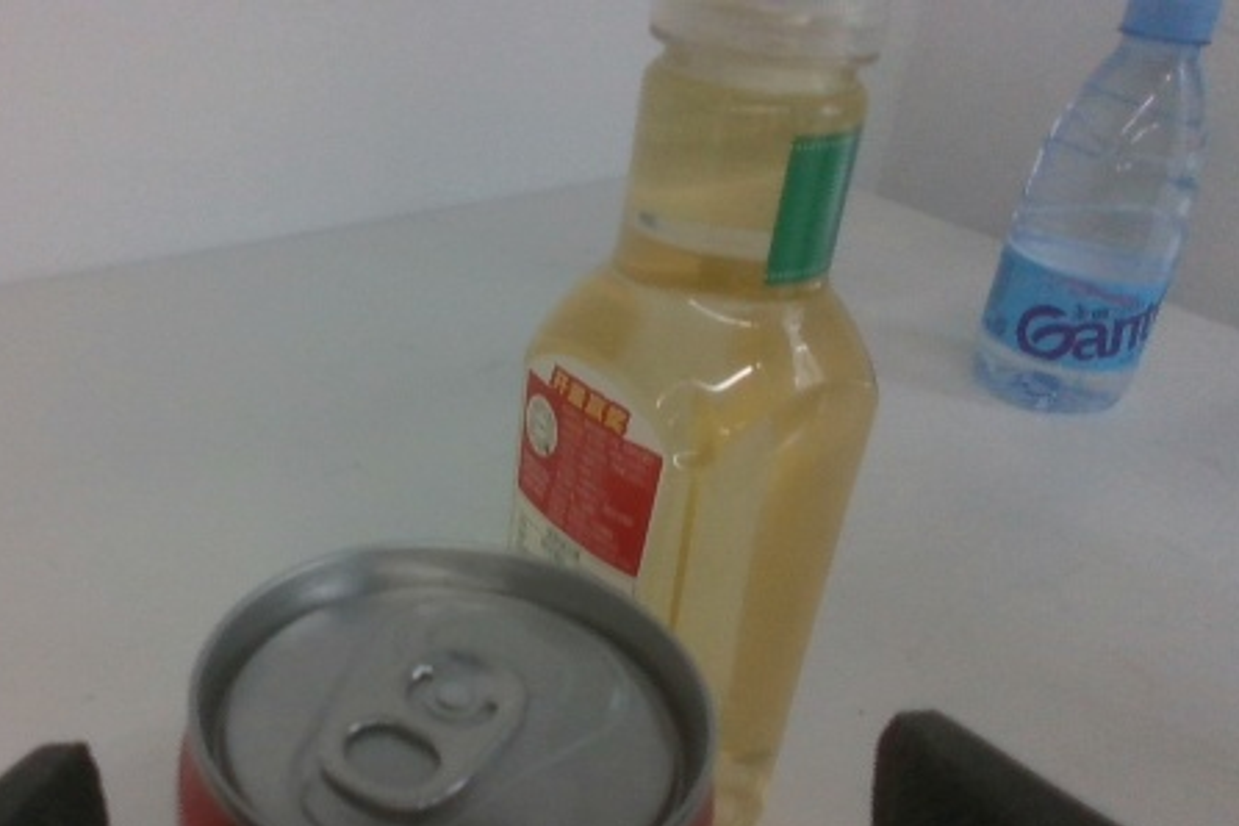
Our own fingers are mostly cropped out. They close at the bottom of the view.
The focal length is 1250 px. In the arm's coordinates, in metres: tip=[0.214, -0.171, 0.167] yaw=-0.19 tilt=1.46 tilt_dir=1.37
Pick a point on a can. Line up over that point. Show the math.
Can: pixel (447, 752)
Going straight down, the gripper lands at: (509, 821)
Gap right in the image ≈ -0.006 m
Gap up in the image ≈ 0.006 m
Image right, in the arm's axes = (cos(yaw), sin(yaw)) = (cos(-0.19), sin(-0.19)) = (0.982, -0.189)
Image up, in the arm's axes = (-sin(yaw), cos(yaw)) = (0.189, 0.982)
Move = gap right × image right + gap up × image up = -0.006 × (0.982, -0.189) + 0.006 × (0.189, 0.982) = (-0.005, 0.007) m
Target = tip + move = (0.214, -0.171) + (-0.005, 0.007) = (0.209, -0.164) m
Distance to move = √((-0.005)² + 0.007²) = 0.009 m
Lined up already (within 0.02 m)? 0.009 < 0.02, so yes
